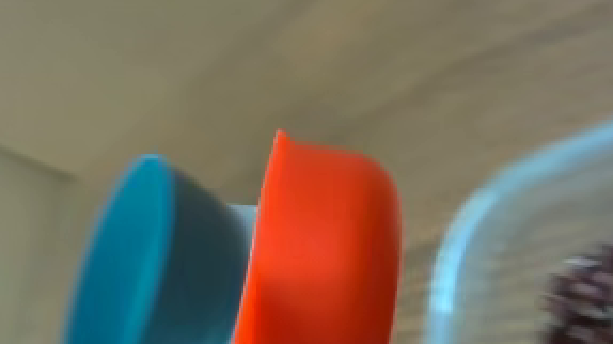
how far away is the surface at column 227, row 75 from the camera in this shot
approximately 0.705 meters
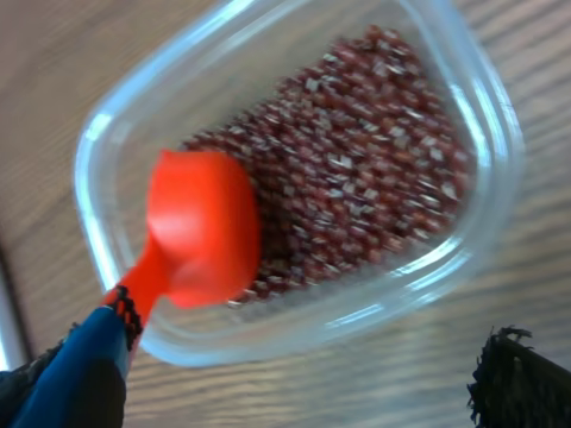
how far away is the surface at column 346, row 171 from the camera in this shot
approximately 0.164 meters
